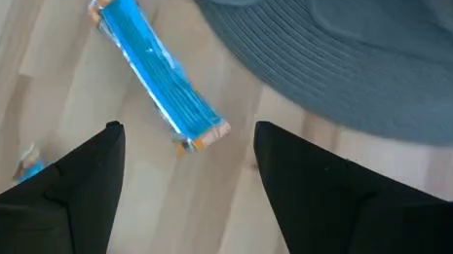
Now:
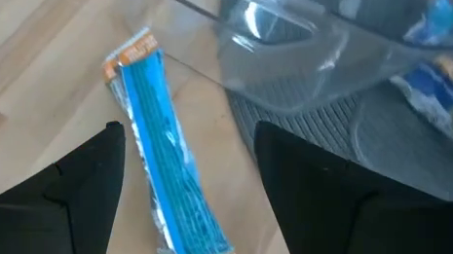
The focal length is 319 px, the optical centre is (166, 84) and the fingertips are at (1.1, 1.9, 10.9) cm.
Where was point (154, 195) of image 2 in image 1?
[154, 99]
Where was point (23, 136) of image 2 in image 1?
[50, 87]
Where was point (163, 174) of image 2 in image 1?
[156, 81]
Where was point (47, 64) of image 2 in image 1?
[45, 27]
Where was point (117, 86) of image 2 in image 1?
[104, 26]
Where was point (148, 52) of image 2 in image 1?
out of view
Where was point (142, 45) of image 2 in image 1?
out of view
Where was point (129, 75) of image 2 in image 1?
[109, 15]
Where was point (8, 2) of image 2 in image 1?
out of view
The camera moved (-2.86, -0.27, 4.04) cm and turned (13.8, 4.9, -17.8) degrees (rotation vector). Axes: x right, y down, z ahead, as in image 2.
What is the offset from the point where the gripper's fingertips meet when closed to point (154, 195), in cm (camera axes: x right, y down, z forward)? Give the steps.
Same point in image 1: (154, 99)
Lens distortion: small
With the camera's turn undone = (154, 99) rotated by (-13.8, -4.9, 17.8) degrees = (109, 169)
Disparity in x = 109 - 154 = -45 px
Pixels from centre = 109 - 166 = -57 px
Depth = (focal length · move right - pixels from centre · move ahead) / disparity = (319 · (-2.86) - (-57) · 4.04) / (-45) = (-912.34 - (-230.28)) / (-45) = -682.06 / (-45) = 15.2 cm
Right of the camera = (x - centre x) · depth / focal length = (154 - 166) · 15.2 / 319 = -0.6 cm
Down from the camera = (y - centre y) · depth / focal length = (195 - 84) · 15.2 / 319 = 5.3 cm
From the fingertips = (right, down, depth) - fingertips = (-0.6, 5.3, 15.2) - (1.1, 1.9, 10.9) = (-1.7, 3.4, 4.3) cm
Would closing now pinch that exact spot? no
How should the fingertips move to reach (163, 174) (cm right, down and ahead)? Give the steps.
Same point in image 1: (156, 81)
Lens distortion: small
With the camera's turn undone = (156, 81) rotated by (-13.8, -4.9, 17.8) degrees = (118, 151)
Disparity in x = 118 - 163 = -45 px
Pixels from centre = 118 - 166 = -48 px
Depth = (focal length · move right - pixels from centre · move ahead) / disparity = (319 · (-2.86) - (-48) · 4.04) / (-45) = (-912.34 - (-193.92)) / (-45) = -718.42 / (-45) = 16.0 cm
Right of the camera = (x - centre x) · depth / focal length = (163 - 166) · 16.0 / 319 = -0.2 cm
Down from the camera = (y - centre y) · depth / focal length = (174 - 84) · 16.0 / 319 = 4.5 cm
From the fingertips = (right, down, depth) - fingertips = (-0.2, 4.5, 16.0) - (1.1, 1.9, 10.9) = (-1.3, 2.6, 5.1) cm
Would closing now pinch that exact spot? no
